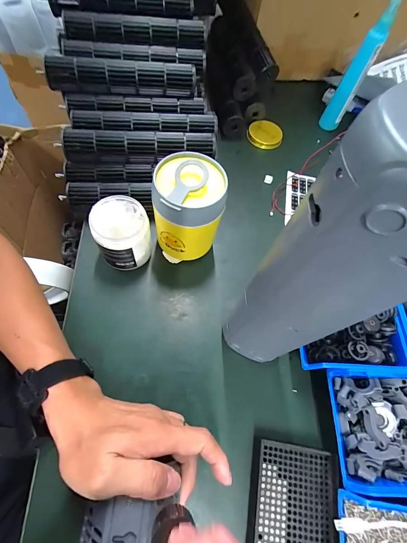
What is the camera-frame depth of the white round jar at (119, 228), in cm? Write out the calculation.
Edges: (121, 195), (120, 270)
Real span parallel to the image plane: about 10.5 cm
Apparent span = sqrt((121 - 120)^2 + (270 - 195)^2) = 75 px
Focal length: about 270 px
Depth = focal length * real span / apparent span = 270 * 10.5 / 75 = 37.8 cm
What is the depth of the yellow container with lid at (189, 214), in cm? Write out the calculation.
Edges: (189, 152), (189, 260)
Real span parallel to the image plane: about 15.0 cm
Apparent span = 260 - 152 = 108 px
Depth = focal length * real span / apparent span = 270 * 15.0 / 108 = 37.5 cm
